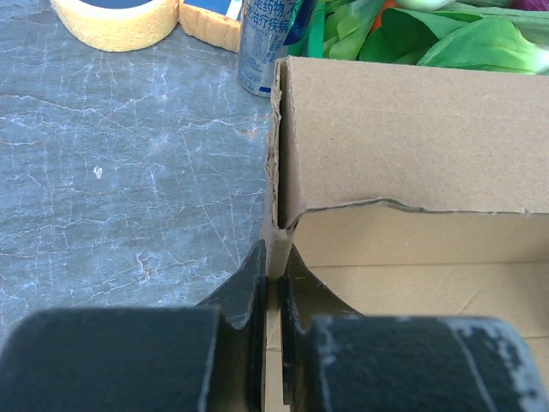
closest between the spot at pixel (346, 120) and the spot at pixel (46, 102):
the spot at pixel (346, 120)
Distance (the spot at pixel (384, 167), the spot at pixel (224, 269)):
19.3 centimetres
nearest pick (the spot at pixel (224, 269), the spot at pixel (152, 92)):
the spot at pixel (224, 269)
